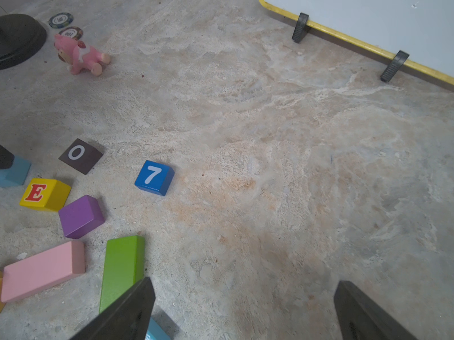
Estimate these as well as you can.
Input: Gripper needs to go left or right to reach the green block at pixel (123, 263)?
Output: left
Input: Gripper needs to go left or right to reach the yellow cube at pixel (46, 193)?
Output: left
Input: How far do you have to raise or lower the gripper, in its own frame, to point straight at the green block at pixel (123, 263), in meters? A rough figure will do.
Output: down 0.06
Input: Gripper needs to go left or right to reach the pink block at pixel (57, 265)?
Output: left
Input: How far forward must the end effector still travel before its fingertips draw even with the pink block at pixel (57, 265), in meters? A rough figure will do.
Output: 0.06
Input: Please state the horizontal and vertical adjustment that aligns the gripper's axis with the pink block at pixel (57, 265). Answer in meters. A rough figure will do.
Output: left 0.18, down 0.06
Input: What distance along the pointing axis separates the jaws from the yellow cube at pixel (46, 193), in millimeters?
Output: 111
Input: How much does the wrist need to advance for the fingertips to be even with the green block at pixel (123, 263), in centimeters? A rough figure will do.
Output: 6
